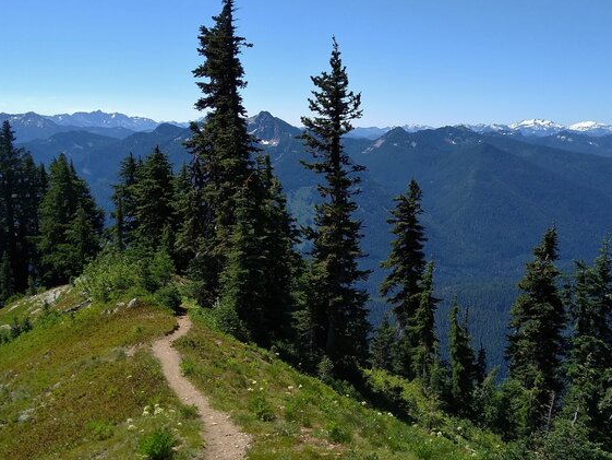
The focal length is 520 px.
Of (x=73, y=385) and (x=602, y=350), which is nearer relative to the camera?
(x=73, y=385)

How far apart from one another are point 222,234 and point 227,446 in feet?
62.1

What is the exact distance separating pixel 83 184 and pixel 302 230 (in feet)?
143

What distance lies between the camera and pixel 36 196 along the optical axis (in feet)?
217

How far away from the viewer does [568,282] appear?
41.4 meters

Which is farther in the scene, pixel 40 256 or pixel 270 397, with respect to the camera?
pixel 40 256

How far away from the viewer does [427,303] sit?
44.3 meters

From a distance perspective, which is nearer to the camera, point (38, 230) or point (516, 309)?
point (516, 309)

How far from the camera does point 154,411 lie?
15.7 m

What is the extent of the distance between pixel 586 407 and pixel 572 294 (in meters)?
11.6

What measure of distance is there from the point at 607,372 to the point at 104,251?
134 ft

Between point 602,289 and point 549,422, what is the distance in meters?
11.9

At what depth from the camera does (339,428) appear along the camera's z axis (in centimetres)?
1416

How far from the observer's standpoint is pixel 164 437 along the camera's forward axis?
12.9 metres

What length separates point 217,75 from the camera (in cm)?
3258

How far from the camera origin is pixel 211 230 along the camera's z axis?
1357 inches

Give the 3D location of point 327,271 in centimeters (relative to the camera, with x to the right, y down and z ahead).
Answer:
(124, 233, 2936)

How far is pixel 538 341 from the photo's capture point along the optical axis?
37.6 metres

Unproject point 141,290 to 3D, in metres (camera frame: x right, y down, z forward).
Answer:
(-9.96, 3.64, 31.84)

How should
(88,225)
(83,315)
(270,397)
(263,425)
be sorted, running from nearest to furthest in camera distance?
(263,425), (270,397), (83,315), (88,225)

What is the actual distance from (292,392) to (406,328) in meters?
29.9

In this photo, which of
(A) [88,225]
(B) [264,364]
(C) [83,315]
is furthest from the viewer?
(A) [88,225]

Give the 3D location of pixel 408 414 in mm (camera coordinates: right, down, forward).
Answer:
(5879, 10546, 29641)
